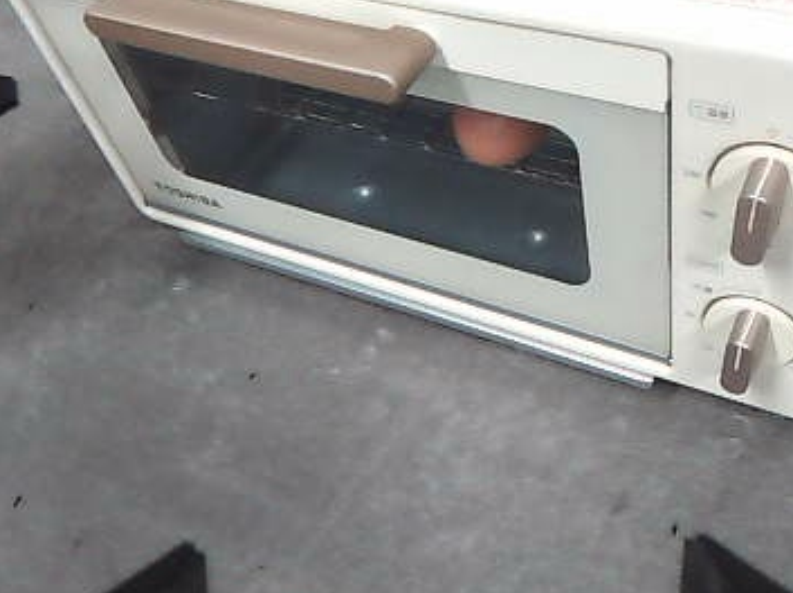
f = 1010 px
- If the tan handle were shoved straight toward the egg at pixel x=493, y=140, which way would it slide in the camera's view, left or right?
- Right
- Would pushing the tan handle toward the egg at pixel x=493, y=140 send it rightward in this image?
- Yes
